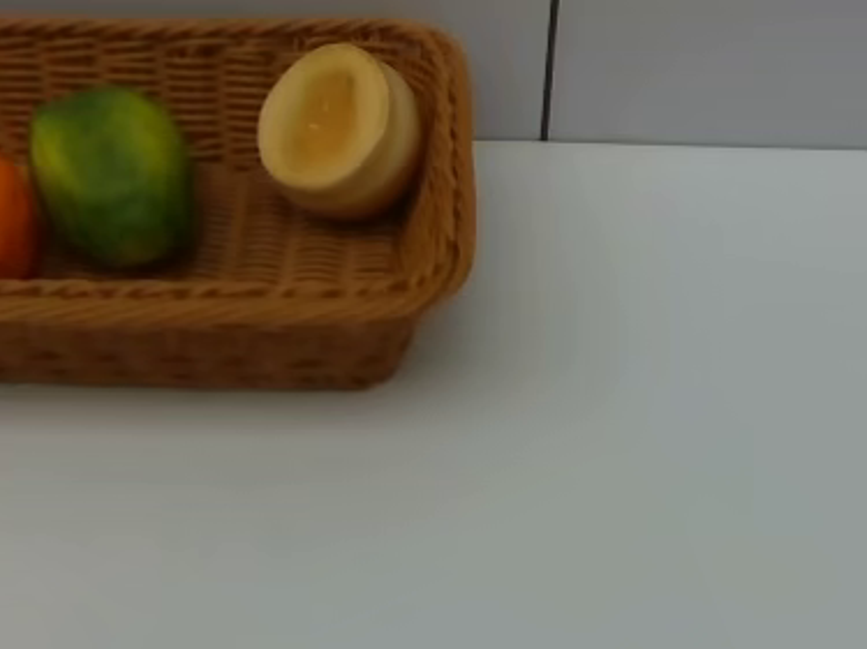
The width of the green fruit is 0.062 meters.
